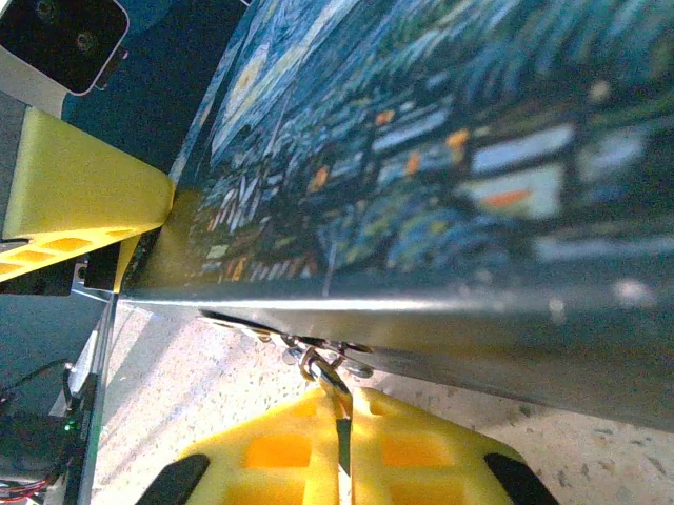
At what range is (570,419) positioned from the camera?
0.08 meters

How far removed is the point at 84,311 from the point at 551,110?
815 millimetres

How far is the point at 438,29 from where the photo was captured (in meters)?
0.04

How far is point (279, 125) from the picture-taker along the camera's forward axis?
0.07 meters

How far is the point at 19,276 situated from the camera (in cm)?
15.4

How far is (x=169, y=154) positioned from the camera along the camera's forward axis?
0.67m

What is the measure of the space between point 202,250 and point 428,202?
5.2 cm

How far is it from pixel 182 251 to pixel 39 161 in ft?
0.17

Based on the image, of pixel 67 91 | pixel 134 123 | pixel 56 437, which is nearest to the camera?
pixel 67 91

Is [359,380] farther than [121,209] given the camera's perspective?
Yes

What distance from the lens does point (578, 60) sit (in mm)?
23

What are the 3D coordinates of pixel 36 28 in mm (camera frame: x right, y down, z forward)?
(-111, -84, 150)

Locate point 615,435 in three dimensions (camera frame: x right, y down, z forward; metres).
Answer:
(0.052, 0.034, 0.077)

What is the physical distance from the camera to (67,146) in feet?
0.34

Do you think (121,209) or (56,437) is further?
(56,437)

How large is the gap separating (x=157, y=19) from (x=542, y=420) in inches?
27.96

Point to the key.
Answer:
(341, 426)

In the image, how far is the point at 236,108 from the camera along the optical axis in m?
0.10
